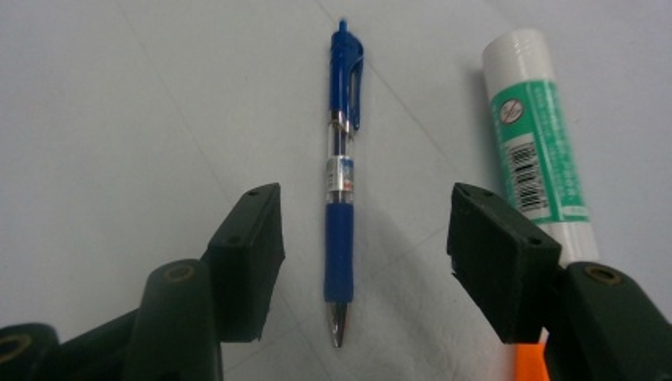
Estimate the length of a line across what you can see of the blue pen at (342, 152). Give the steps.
Actual span: about 14.0 cm
Edges: (335, 345), (347, 32)
Apparent span = sqrt((347 - 335)^2 + (345 - 32)^2) = 313 px
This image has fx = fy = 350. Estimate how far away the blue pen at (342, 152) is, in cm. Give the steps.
Depth = focal length * actual span / apparent span = 350 * 14.0 / 313 = 15.7 cm
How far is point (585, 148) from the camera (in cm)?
15.3
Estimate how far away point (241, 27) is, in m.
0.181
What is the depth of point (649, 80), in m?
0.161
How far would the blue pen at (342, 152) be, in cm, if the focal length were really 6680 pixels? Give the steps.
Depth = focal length * actual span / apparent span = 6680 * 14.0 / 313 = 298.8 cm
